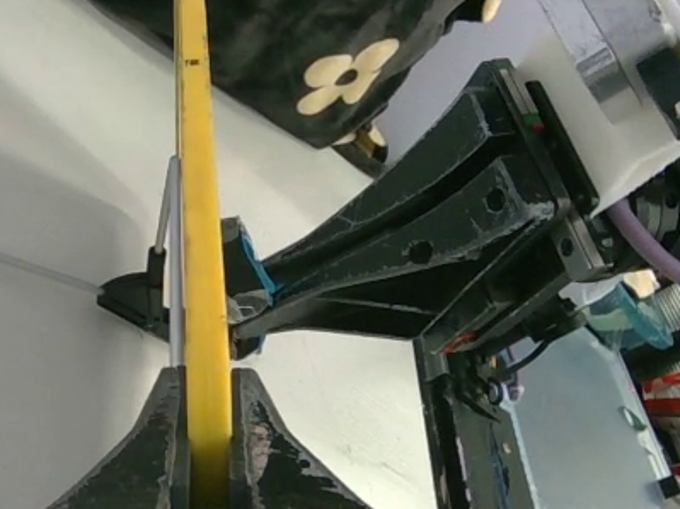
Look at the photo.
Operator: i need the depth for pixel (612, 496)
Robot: around 942 millimetres
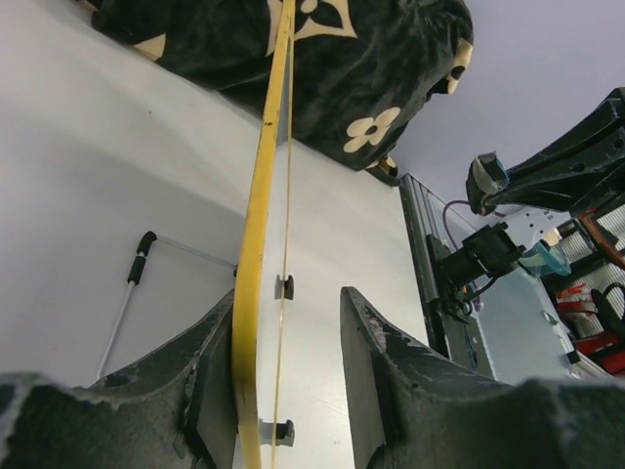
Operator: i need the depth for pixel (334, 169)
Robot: around 778 millimetres
